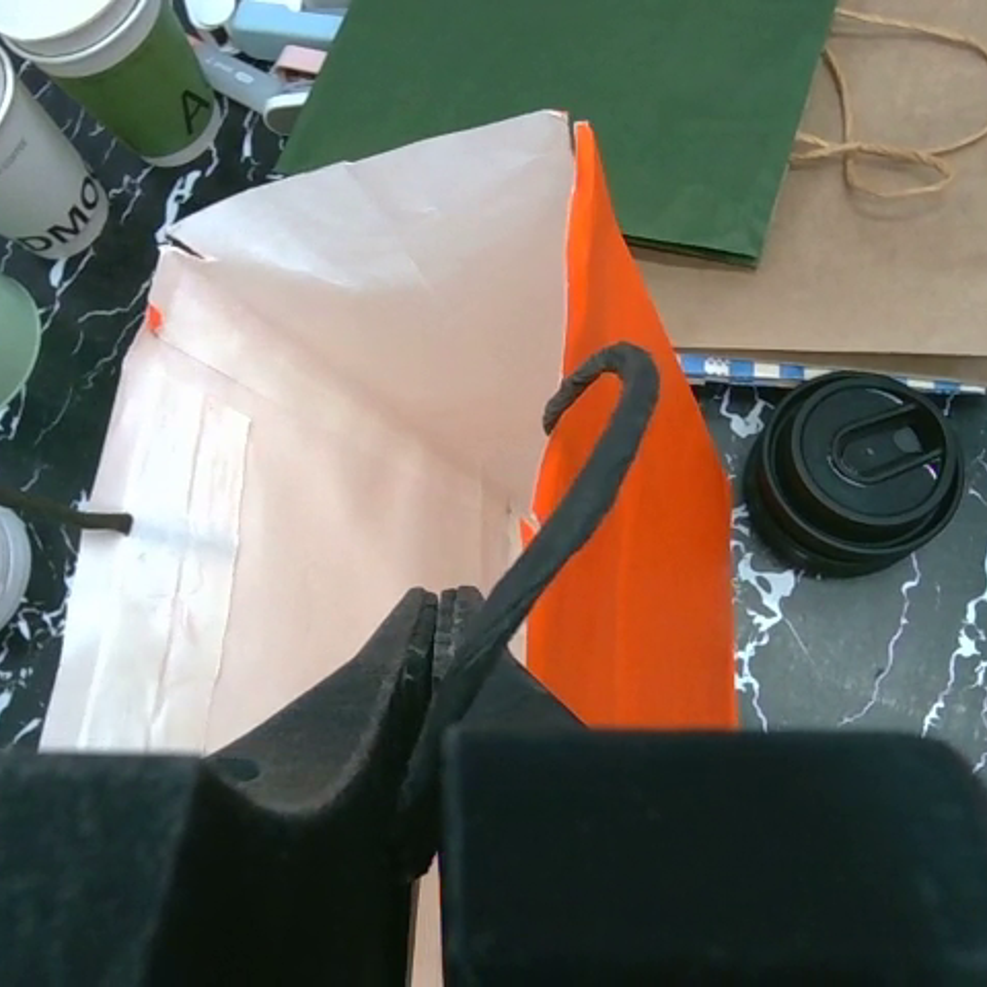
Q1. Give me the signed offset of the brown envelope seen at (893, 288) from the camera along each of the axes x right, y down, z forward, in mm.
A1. (189, -98, 406)

